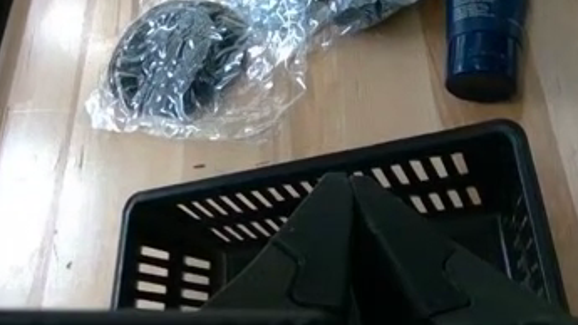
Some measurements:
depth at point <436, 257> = 7.2 cm
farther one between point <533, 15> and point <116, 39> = Point <116, 39>
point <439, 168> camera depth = 20.0 cm
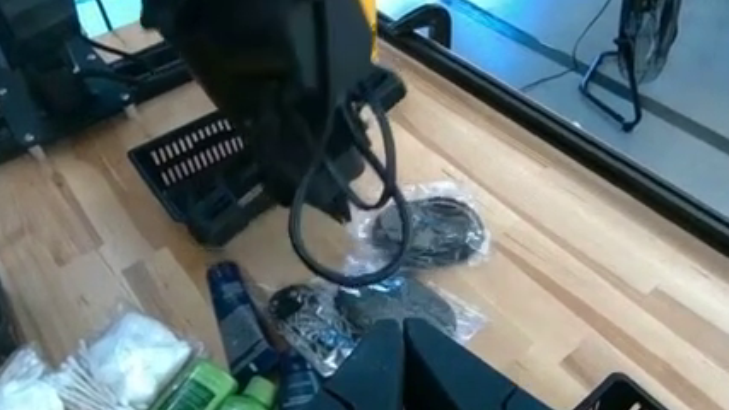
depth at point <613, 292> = 44.4 cm
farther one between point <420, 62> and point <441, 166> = Point <420, 62>
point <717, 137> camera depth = 189.7 cm
